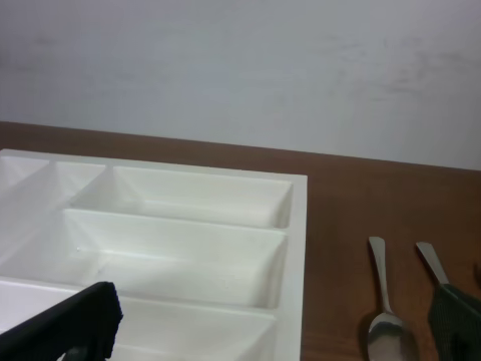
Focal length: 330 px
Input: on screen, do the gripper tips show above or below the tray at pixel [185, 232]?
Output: The gripper tips appear below the tray at pixel [185, 232] in the image.
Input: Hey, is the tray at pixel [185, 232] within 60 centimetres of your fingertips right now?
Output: yes
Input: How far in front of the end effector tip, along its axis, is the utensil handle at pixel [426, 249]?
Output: Looks like 25 centimetres.
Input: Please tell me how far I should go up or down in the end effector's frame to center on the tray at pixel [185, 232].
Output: Move the gripper 12 centimetres down.
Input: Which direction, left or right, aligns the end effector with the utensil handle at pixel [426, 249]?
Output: The utensil handle at pixel [426, 249]? right.
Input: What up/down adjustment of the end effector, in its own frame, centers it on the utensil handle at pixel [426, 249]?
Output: The gripper should go 16 centimetres down.
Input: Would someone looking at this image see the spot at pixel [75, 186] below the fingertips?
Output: No.
